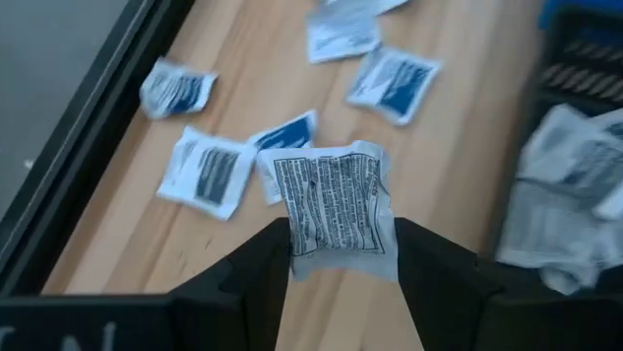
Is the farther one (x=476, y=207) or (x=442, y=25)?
(x=442, y=25)

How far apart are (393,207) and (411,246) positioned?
0.104m

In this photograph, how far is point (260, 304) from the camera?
69 millimetres

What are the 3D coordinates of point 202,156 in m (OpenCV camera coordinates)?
(-0.072, -0.013, 0.210)

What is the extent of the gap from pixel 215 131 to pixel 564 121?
21.3cm

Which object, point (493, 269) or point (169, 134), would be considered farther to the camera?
point (169, 134)

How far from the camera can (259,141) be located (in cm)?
21.1

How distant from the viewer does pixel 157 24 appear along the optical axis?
23.1 centimetres

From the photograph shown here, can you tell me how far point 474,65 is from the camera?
20.7 centimetres

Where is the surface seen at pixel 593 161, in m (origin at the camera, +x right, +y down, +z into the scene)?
(0.146, -0.007, 0.161)

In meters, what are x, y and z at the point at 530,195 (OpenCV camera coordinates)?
(0.119, 0.011, 0.171)

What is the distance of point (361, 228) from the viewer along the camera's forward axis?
10.4 centimetres

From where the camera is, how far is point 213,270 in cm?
6.8

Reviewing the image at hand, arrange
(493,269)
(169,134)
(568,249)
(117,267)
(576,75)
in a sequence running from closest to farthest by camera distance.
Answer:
(493,269)
(568,249)
(576,75)
(117,267)
(169,134)

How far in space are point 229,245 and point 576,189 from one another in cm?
19.4

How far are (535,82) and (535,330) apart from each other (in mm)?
142

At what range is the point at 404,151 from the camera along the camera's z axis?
7.81 inches

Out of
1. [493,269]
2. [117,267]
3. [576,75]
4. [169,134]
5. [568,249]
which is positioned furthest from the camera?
[169,134]

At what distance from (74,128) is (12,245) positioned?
81mm

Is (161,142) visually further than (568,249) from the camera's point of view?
Yes

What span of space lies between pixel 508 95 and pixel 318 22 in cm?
13.6

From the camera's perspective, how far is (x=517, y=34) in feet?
0.687

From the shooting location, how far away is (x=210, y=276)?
2.59 inches
